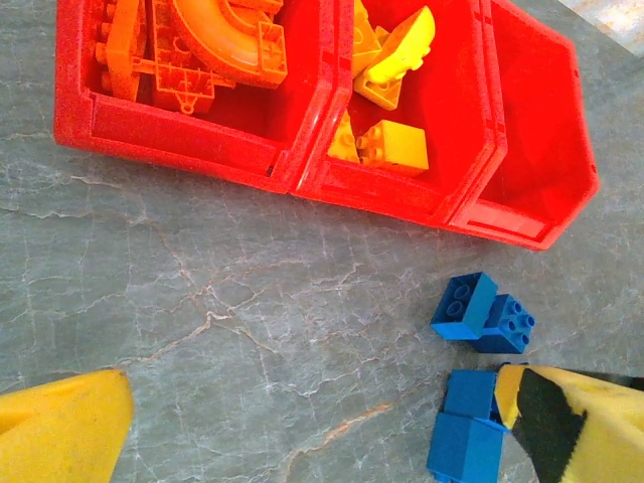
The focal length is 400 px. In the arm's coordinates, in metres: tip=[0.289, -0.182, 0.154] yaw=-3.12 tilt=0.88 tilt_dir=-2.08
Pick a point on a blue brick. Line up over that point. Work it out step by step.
Blue brick: at (461, 314)
Spot straight below the gripper: (188, 369)
Offset right in the picture: about 0.182 m
Offset up in the picture: about 0.033 m
Picture right, in the arm's axes = (cos(yaw), sin(yaw)) = (cos(-3.12), sin(-3.12)) = (-1.000, -0.022)
Picture up, in the arm's axes = (-sin(yaw), cos(yaw)) = (0.022, -1.000)
Move = offset right * picture right + offset up * picture up = 0.182 * (-1.000, -0.022) + 0.033 * (0.022, -1.000) = (-0.181, -0.037) m
Target = tip + move = (0.289, -0.182) + (-0.181, -0.037) = (0.108, -0.219) m
Distance to move = sqrt((-0.181)^2 + (-0.037)^2) = 0.185 m
Lined up to begin with (within 0.02 m)? 0.185 >= 0.02, so no
